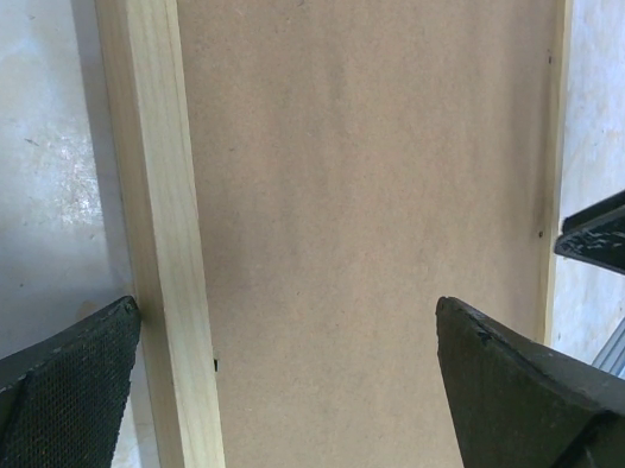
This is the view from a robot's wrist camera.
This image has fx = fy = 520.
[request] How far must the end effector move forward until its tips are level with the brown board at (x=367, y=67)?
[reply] about 0.107 metres
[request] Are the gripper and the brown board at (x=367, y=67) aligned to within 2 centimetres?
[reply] no
